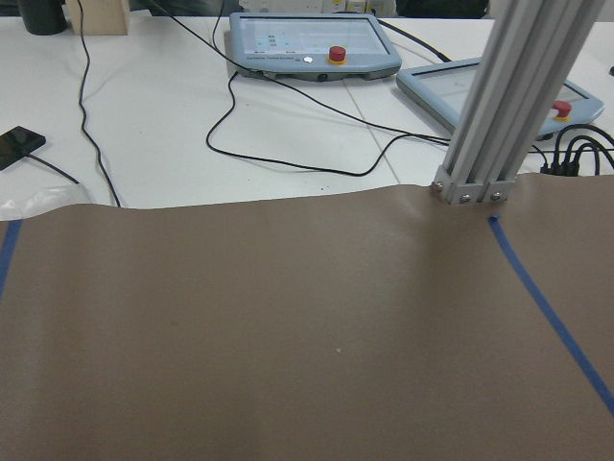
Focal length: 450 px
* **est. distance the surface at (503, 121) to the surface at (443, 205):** 91 mm
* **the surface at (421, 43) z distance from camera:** 891 mm
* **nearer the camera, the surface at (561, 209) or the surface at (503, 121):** the surface at (503, 121)
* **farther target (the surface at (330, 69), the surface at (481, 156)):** the surface at (330, 69)
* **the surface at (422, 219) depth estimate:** 402 mm
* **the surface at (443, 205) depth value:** 415 mm
